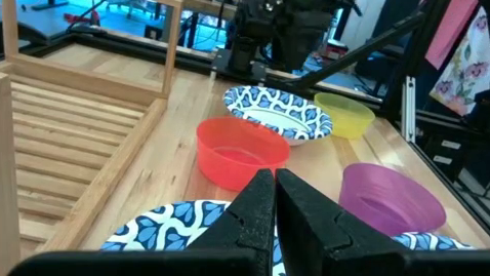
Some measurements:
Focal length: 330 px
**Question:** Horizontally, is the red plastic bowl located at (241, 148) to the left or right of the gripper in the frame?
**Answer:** left

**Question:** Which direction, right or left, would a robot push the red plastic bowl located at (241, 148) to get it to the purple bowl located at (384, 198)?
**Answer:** right

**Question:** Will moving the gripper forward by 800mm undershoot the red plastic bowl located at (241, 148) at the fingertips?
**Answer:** no

